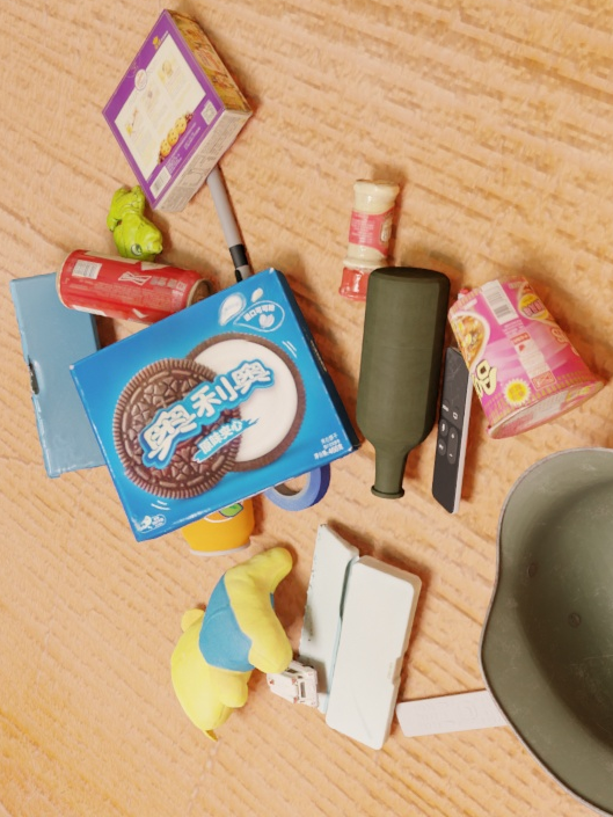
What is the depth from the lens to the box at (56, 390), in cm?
125.7
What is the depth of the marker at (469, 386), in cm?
93.8
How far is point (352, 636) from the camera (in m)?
1.036
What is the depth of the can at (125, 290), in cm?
114.8
